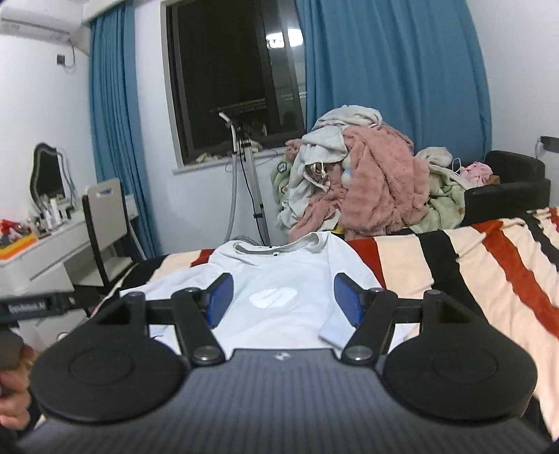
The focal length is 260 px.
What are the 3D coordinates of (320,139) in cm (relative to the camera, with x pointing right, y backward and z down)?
(18.2, -125.3, -38.8)

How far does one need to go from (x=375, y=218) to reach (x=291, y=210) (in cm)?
45.0

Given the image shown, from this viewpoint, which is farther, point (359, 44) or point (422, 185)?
point (359, 44)

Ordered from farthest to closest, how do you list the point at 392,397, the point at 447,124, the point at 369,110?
the point at 447,124
the point at 369,110
the point at 392,397

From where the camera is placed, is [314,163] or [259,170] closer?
[314,163]

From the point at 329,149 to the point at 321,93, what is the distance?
55.3 cm

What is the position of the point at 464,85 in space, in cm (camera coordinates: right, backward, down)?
(133.5, -138.8, -97.3)

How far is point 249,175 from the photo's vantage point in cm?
145.2

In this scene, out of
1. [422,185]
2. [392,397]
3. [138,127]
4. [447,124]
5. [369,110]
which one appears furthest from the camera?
[138,127]

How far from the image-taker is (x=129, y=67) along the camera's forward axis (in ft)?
4.993

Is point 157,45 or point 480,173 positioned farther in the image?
point 157,45

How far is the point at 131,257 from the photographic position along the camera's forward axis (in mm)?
1484

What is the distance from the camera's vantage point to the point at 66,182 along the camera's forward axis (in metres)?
1.374

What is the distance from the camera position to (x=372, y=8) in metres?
1.287

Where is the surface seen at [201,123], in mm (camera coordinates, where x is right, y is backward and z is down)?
(-625, -1812, -712)

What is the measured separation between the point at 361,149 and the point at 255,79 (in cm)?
107.6

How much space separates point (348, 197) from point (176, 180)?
1.330 meters

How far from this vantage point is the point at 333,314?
1.459 feet

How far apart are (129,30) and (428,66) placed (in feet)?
7.614

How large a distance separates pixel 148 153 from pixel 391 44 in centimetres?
196.5

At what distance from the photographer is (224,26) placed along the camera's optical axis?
1564 millimetres

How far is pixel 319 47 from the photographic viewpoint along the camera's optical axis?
1.427 m

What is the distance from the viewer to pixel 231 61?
1.665m
